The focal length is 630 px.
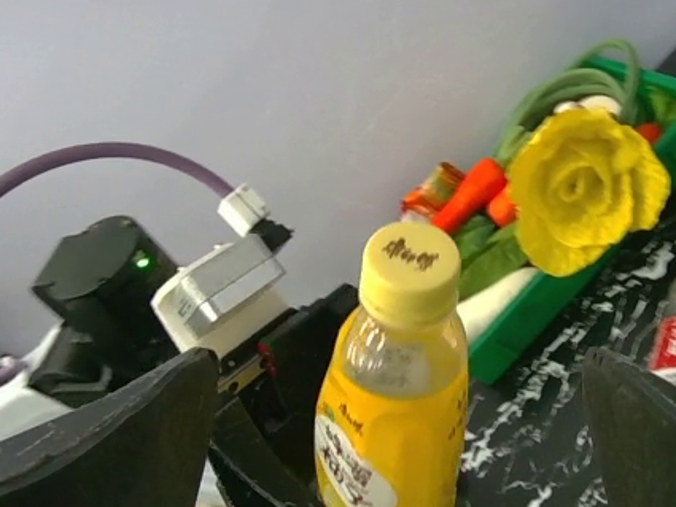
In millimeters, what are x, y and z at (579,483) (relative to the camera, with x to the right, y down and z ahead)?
(204, 195, 498)

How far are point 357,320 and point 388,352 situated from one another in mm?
17

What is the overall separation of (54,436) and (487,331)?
1.808ft

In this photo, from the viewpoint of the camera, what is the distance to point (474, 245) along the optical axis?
70.9 centimetres

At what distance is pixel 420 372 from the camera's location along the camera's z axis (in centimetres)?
20.4

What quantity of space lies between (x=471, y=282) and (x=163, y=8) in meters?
0.438

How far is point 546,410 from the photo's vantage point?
572mm

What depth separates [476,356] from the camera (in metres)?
0.618

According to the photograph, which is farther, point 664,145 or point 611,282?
point 611,282

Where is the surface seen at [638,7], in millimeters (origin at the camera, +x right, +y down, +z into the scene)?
(366, -301, 732)

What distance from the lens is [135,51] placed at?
0.709m

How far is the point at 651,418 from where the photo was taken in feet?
0.328

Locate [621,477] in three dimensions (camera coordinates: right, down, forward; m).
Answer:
(0.056, 0.044, 0.115)

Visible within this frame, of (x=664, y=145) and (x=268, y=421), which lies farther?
(x=664, y=145)

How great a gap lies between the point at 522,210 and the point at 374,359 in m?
0.379

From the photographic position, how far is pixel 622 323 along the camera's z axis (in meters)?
0.553

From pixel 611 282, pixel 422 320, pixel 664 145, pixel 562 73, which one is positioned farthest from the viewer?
pixel 562 73

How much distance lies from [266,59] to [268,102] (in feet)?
0.157

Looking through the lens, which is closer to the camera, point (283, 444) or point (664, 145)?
point (283, 444)

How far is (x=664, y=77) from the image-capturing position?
23.37 inches

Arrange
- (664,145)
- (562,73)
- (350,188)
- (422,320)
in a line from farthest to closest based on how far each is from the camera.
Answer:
(350,188)
(562,73)
(664,145)
(422,320)

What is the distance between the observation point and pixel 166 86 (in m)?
0.727

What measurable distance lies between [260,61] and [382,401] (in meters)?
0.587
